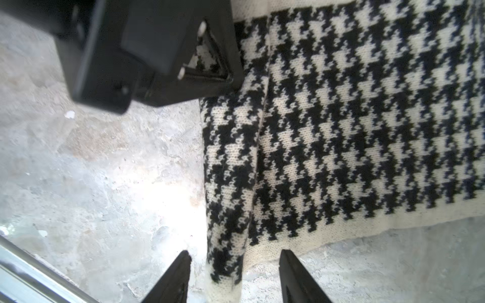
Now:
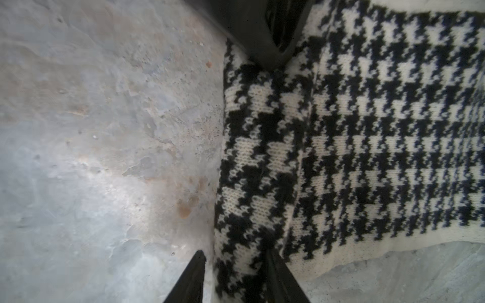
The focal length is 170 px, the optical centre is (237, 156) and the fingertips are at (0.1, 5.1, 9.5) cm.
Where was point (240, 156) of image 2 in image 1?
[210, 159]
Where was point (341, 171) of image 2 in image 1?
[312, 157]
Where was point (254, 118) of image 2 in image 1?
[215, 130]
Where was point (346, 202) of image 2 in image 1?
[326, 184]
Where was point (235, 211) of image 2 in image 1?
[214, 199]
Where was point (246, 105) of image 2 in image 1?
[210, 122]
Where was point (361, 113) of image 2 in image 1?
[324, 102]
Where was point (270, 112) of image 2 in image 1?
[226, 123]
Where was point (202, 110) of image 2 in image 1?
[196, 130]
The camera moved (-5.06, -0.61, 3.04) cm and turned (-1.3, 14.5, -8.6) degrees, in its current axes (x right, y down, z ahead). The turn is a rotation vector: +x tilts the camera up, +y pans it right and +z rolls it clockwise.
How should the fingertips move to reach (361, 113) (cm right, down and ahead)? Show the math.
Same point in image 1: (324, 102)
Lens distortion: small
Corrected for the turn = (324, 102) rotated by (1.3, -14.5, 8.6) degrees = (282, 112)
Disparity in x = 282 - 361 = -79 px
Pixels from centre = 282 - 237 = 45 px
Depth = (focal length × move right - pixels from centre × move ahead) / disparity = (170 × (-5.06) - 45 × 3.04) / (-79) = (-860.2 - 136.8) / (-79) = -997 / (-79) = 12.6 cm
Right of the camera ≈ 9.3 cm
Down from the camera ≈ -3.0 cm
From the fingertips = (right, down, depth) - fingertips = (9.3, -3.0, 12.6) - (0.1, 5.1, 9.5) = (9.2, -8.1, 3.1) cm
Between the fingers? no
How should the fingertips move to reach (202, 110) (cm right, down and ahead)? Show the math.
Same point in image 1: (196, 130)
Lens distortion: small
Corrected for the turn = (196, 130) rotated by (1.3, -14.5, 8.6) degrees = (152, 113)
Disparity in x = 152 - 202 = -50 px
Pixels from centre = 152 - 237 = -85 px
Depth = (focal length × move right - pixels from centre × move ahead) / disparity = (170 × (-5.06) - (-85) × 3.04) / (-50) = (-860.2 - (-258.4)) / (-50) = -601.8 / (-50) = 12.0 cm
Right of the camera ≈ -2.5 cm
Down from the camera ≈ -3.0 cm
From the fingertips = (right, down, depth) - fingertips = (-2.5, -3.0, 12.0) - (0.1, 5.1, 9.5) = (-2.6, -8.1, 2.5) cm
Between the fingers? no
